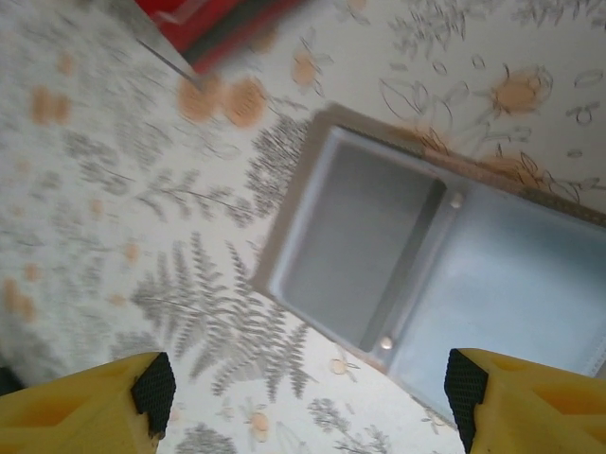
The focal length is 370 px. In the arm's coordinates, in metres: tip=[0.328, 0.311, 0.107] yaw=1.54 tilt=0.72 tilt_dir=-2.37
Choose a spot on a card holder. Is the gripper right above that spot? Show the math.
Card holder: at (409, 253)
Spot straight below the gripper: (405, 312)
Error right in the picture: about 0.003 m
Error up in the picture: about 0.026 m
Picture right, in the arm's axes = (cos(yaw), sin(yaw)) = (cos(1.54), sin(1.54)) = (0.031, 1.000)
Picture up, in the arm's axes = (-sin(yaw), cos(yaw)) = (-1.000, 0.031)
Move = error right * picture right + error up * picture up = 0.003 * (0.031, 1.000) + 0.026 * (-1.000, 0.031) = (-0.026, 0.004) m
Goal = tip + move = (0.328, 0.311) + (-0.026, 0.004) = (0.302, 0.315) m
Distance to move = sqrt((-0.026)^2 + 0.004^2) = 0.026 m
Lined up (within 0.02 m)? 0.026 >= 0.02, so no
